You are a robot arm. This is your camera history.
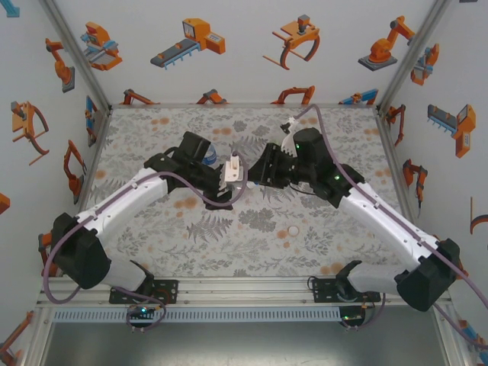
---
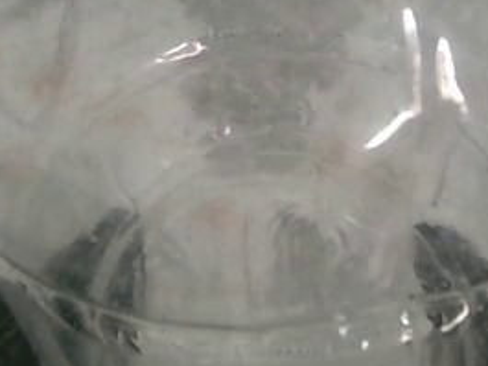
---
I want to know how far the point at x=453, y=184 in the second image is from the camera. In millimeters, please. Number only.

299

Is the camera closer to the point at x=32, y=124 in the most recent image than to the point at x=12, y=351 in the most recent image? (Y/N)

N.

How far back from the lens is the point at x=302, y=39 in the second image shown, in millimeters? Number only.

302

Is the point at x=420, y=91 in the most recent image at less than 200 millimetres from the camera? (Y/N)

N.

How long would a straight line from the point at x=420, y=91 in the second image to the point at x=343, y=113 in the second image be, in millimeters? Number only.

34

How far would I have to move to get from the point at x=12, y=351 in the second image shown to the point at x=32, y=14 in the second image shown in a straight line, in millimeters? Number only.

250

